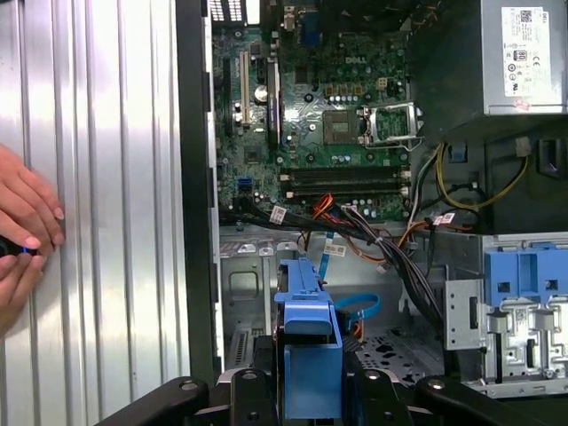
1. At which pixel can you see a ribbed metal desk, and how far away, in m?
(107, 177), 0.44 m
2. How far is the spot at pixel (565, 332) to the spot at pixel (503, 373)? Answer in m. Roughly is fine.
Approx. 0.07 m
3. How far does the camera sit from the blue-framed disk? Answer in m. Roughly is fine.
Approx. 0.13 m
